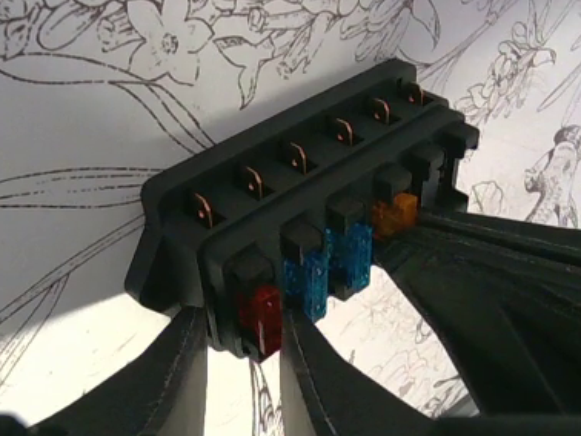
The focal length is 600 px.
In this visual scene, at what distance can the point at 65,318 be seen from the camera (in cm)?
14.0

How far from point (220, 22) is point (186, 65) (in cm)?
1.2

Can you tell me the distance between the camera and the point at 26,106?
0.113 m

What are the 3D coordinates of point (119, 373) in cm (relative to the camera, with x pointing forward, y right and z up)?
(9.7, -2.9, -2.6)

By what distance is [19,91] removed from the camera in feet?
0.361

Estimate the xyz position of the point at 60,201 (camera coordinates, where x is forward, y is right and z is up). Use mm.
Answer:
(126, -49, 3)

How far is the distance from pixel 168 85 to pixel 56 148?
0.029m

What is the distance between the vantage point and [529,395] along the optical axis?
144 millimetres

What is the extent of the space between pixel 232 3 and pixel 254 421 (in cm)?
15.1

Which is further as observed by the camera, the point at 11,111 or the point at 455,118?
the point at 455,118

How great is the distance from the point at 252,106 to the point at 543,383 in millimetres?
95

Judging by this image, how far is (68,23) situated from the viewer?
112 mm

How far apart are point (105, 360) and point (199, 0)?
0.092 m

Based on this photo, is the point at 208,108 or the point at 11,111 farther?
the point at 208,108

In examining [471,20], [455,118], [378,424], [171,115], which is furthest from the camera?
[471,20]

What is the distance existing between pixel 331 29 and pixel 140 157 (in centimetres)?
6.3

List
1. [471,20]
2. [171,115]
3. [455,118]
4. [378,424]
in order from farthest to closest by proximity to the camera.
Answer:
[471,20] > [455,118] > [171,115] > [378,424]

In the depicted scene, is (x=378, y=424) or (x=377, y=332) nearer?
(x=378, y=424)

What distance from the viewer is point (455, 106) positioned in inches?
8.94

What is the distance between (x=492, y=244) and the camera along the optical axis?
146mm

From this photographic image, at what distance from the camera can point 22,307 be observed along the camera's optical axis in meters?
0.130

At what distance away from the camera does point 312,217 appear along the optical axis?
0.476 ft

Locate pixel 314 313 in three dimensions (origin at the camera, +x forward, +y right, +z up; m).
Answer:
(0.149, 0.006, -0.024)
